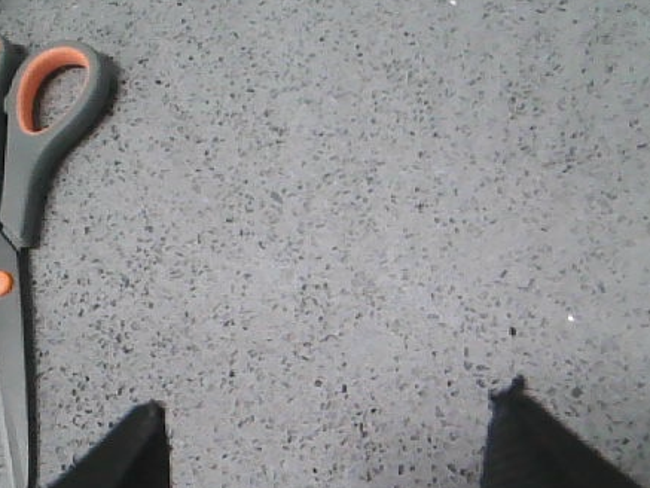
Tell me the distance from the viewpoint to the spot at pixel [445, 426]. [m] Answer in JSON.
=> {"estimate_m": 0.232}
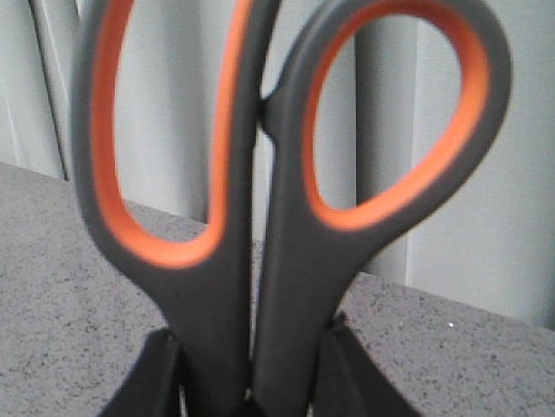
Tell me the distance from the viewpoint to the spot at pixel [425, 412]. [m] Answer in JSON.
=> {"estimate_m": 0.329}
